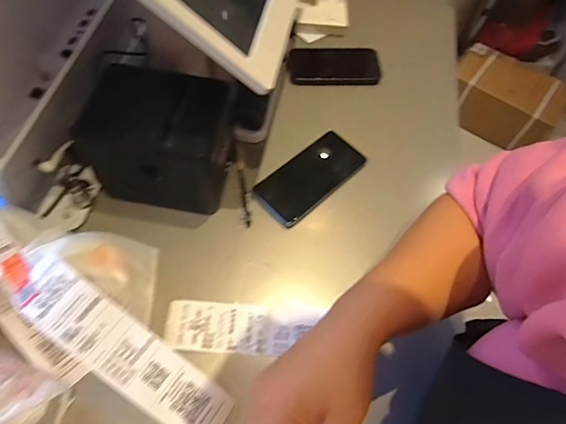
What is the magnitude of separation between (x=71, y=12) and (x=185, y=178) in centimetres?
25.1

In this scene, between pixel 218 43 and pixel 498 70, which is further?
pixel 498 70

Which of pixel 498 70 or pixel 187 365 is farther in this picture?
pixel 498 70

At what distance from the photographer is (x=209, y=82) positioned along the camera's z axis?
1.570 ft

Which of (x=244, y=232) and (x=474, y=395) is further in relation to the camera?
(x=244, y=232)

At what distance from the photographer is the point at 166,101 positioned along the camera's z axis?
447 millimetres

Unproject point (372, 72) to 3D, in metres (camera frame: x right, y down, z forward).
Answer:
(0.147, -0.231, 0.662)

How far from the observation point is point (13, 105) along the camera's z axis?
1.381ft

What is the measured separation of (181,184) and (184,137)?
63 millimetres

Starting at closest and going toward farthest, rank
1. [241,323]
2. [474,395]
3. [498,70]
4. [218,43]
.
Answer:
[474,395] → [218,43] → [241,323] → [498,70]

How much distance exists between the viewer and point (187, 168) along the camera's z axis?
1.478 ft

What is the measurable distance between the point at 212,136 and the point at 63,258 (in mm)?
196

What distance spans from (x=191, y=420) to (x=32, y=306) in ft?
0.600

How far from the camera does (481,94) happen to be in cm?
156.5

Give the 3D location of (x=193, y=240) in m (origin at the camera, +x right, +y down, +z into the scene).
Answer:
(-0.115, 0.037, 0.512)

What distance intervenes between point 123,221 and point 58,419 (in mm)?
229

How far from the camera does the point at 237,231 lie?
1.695 feet

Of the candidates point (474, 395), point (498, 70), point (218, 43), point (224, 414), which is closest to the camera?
point (474, 395)

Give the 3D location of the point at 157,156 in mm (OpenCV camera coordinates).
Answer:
(-137, -61, 435)

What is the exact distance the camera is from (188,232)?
0.518 metres

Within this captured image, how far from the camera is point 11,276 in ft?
1.278

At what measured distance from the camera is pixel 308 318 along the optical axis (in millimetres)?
462

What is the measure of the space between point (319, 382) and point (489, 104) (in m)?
1.640
